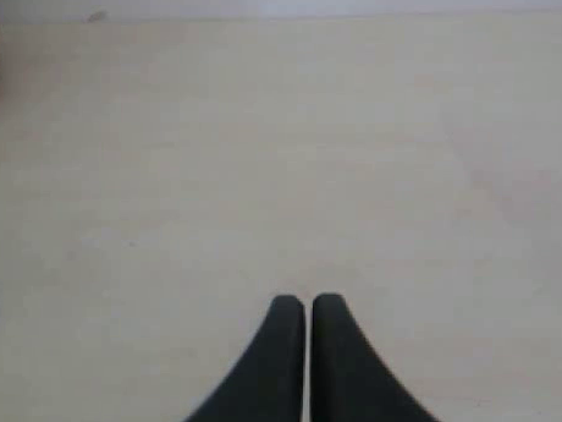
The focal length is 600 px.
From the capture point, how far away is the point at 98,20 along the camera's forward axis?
653 mm

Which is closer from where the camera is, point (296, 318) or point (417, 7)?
point (296, 318)

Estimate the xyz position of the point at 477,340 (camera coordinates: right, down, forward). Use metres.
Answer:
(0.102, 0.067, 0.313)

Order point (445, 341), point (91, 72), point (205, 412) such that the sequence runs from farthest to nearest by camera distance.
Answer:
point (91, 72) > point (445, 341) > point (205, 412)

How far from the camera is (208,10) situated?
640 mm

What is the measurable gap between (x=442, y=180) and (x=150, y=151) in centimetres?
21.9

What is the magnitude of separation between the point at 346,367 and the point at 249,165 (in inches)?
14.19

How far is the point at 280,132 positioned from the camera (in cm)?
47.5

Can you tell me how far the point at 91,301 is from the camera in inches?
13.90

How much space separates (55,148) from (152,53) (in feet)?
0.556

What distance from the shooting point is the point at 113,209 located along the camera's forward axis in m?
0.414

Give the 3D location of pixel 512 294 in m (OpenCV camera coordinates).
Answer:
(0.130, 0.046, 0.335)

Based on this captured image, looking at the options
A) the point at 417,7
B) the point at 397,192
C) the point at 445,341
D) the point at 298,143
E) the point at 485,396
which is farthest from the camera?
the point at 417,7

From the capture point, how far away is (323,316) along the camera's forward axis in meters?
0.108

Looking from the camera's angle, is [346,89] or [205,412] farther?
[346,89]

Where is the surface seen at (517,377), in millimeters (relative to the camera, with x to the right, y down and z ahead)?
(116, 81, 296)

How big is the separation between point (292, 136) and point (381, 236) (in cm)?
13.1

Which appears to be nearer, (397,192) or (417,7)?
(397,192)

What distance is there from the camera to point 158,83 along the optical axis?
54.8cm

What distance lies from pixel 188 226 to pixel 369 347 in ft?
1.022

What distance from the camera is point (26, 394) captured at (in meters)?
0.310

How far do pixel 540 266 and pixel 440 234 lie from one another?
0.199ft

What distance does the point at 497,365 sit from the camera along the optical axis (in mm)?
302
